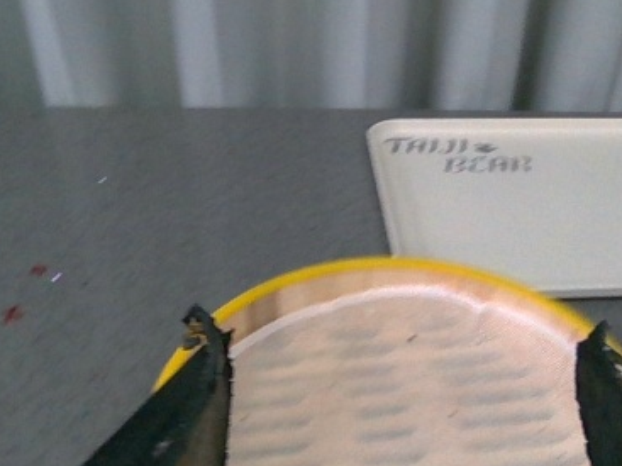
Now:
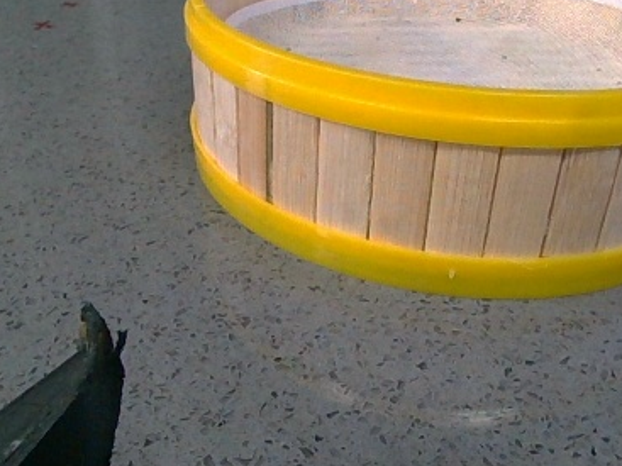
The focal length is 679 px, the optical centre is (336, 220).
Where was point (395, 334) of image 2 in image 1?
out of view
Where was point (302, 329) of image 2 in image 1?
out of view
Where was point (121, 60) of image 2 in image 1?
[87, 378]
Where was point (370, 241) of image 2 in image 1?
out of view
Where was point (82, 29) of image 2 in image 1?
[50, 321]
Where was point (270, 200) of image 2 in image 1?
out of view
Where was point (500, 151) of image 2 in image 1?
out of view
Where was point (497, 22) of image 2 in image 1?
[449, 340]
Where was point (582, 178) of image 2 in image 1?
out of view
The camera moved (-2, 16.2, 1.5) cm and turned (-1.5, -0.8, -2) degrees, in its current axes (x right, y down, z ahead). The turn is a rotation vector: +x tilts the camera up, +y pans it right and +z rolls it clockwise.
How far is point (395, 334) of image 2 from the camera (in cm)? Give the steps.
Match in image 1: out of view, so can't triangulate
Estimated depth ≈ 19.4 cm
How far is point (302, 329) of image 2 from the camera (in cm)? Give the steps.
Match in image 1: out of view, so can't triangulate
Estimated depth ≈ 19.4 cm
